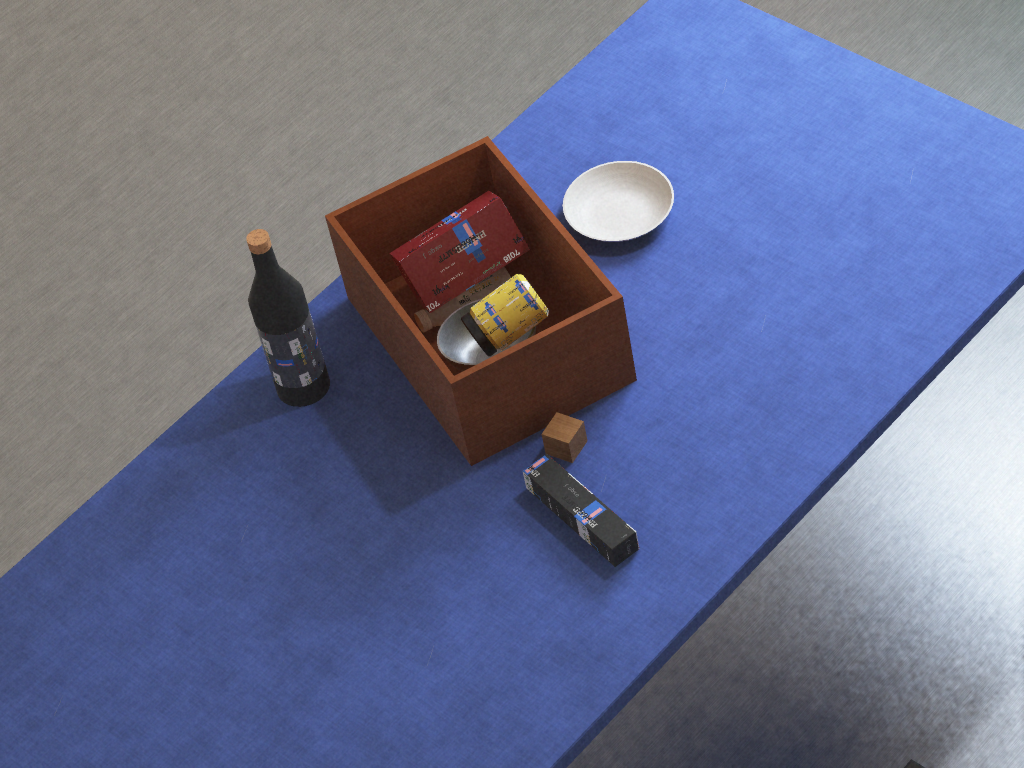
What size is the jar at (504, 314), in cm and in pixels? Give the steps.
Real span ≈ 10.1 cm
Opposite edges: (474, 337), (535, 292)
Span in pixels = √((535 − 474)² + (337 − 292)²) = 76 px
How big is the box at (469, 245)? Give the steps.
Real span ≈ 17.0 cm
Opposite edges: (408, 284), (512, 218)
Span in pixels = √((512 − 408)² + (284 − 218)²) = 123 px
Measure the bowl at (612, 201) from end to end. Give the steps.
Real span ≈ 15.9 cm
Opposite edges: (563, 201), (673, 201)
Span in pixels = 673 − 563 = 110 px
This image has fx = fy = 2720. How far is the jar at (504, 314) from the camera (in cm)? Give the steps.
Depth = focal length × real span ÷ span in pixels = 2720 × 10.1 ÷ 76 = 361.5 cm
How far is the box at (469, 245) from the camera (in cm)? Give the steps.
Depth = focal length × real span ÷ span in pixels = 2720 × 17.0 ÷ 123 = 375.9 cm
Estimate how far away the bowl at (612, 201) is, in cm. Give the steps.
Depth = focal length × real span ÷ span in pixels = 2720 × 15.9 ÷ 110 = 393.2 cm
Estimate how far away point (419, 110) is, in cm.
506.5
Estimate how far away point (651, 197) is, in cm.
393.4
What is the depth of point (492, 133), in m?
4.996
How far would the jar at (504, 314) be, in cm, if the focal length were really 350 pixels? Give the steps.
Depth = focal length × real span ÷ span in pixels = 350 × 10.1 ÷ 76 = 46.5 cm
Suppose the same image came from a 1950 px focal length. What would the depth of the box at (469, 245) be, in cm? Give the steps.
Depth = focal length × real span ÷ span in pixels = 1950 × 17.0 ÷ 123 = 269.5 cm
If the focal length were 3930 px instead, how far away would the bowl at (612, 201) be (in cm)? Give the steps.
Depth = focal length × real span ÷ span in pixels = 3930 × 15.9 ÷ 110 = 568.1 cm
